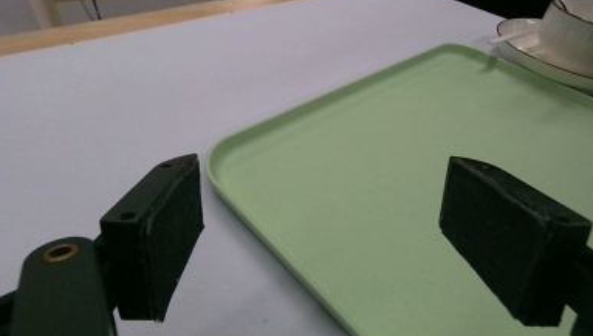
camera range to the green tray at pixel column 394, row 177 (cm) ... 25.1
depth reading for the cup at pixel column 579, row 31 (cm) ... 37.2
distance from the saucer at pixel column 555, row 70 to the green tray at pixel column 394, row 177 (cm) ... 26.7
pixel column 542, row 154 range from camera (cm) ... 29.5
